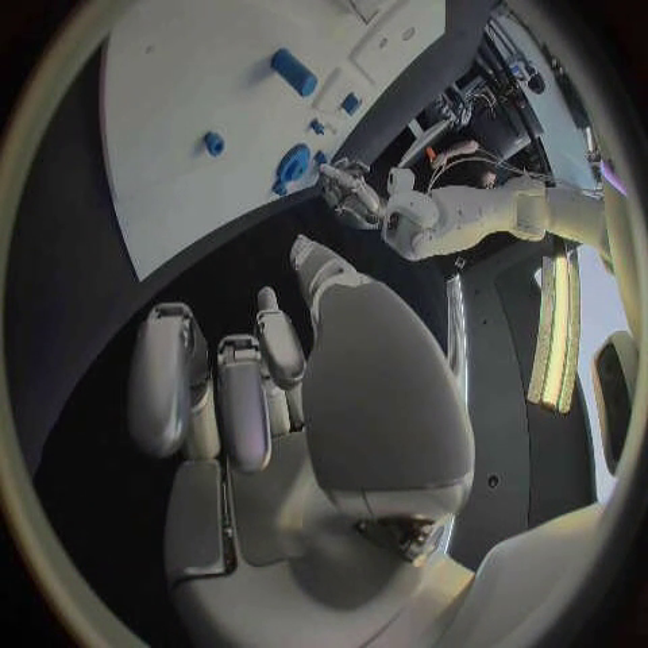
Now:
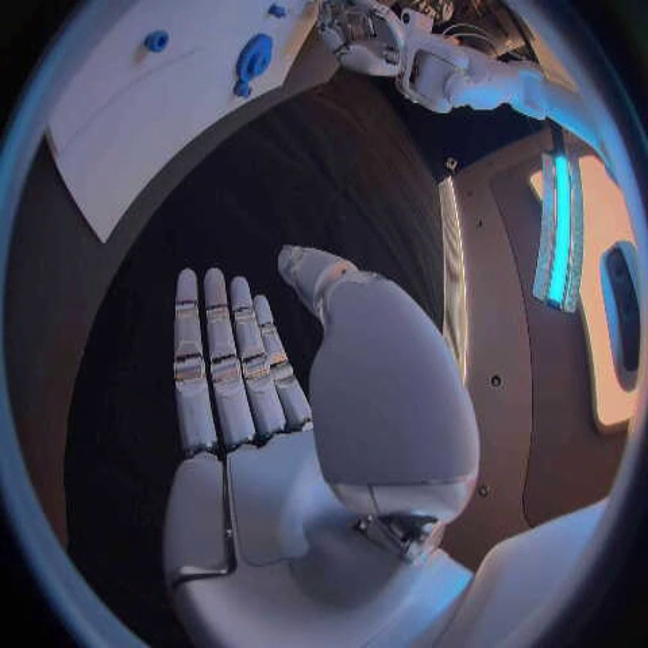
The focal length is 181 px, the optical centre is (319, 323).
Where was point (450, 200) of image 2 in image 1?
[457, 298]
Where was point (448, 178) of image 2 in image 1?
[457, 277]
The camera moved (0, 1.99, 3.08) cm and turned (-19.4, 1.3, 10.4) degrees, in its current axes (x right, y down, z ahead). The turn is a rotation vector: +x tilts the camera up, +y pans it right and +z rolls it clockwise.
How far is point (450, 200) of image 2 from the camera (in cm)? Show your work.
Same point in image 1: (457, 298)
Lens distortion: too large to triangulate
Depth ≈ 164.9 cm
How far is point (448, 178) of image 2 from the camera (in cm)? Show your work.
Same point in image 1: (457, 277)
Lens distortion: too large to triangulate
Depth ≈ 172.4 cm
